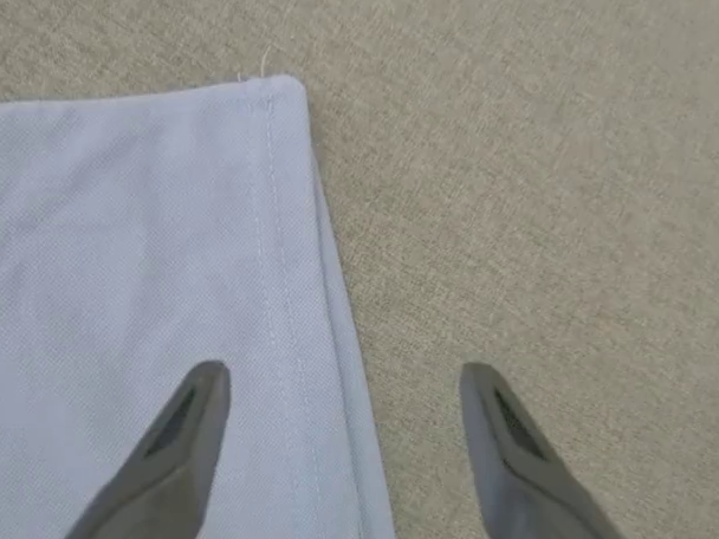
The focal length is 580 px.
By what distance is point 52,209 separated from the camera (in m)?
0.164

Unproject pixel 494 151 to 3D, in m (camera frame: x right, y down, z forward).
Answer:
(0.047, -0.041, 0.208)

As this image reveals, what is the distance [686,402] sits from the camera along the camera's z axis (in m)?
0.220

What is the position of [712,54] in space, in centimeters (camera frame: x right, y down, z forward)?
(14.7, -8.9, 24.8)

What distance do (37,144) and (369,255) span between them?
0.103 metres

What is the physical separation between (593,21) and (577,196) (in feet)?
0.233

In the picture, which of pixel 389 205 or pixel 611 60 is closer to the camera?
pixel 389 205

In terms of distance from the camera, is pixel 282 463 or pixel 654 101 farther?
pixel 654 101

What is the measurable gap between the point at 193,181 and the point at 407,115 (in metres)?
0.075

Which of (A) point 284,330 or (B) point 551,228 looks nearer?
(A) point 284,330

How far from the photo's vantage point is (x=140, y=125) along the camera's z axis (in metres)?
0.174

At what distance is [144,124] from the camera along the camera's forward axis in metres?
0.174

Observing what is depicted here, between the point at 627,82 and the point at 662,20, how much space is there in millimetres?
36

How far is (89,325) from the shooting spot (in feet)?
0.537

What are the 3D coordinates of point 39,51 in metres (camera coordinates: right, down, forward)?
(-0.094, -0.064, 0.170)

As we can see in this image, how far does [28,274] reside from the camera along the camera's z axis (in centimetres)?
16.1

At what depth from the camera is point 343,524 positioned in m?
0.177

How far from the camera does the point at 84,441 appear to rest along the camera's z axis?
160mm

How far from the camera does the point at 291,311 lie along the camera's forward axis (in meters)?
0.179

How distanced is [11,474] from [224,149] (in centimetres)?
11.1

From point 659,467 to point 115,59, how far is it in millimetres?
233
